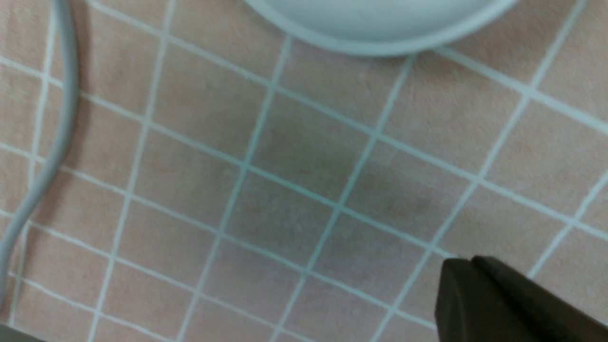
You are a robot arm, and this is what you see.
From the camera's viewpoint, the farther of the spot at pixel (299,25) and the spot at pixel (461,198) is the spot at pixel (461,198).
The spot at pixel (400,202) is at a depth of 8 inches.
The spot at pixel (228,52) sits 7 inches from the camera.
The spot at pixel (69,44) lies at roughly 7 inches from the camera.
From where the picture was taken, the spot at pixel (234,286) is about 9 inches away.
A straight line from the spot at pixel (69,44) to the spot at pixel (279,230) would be 5 inches long.
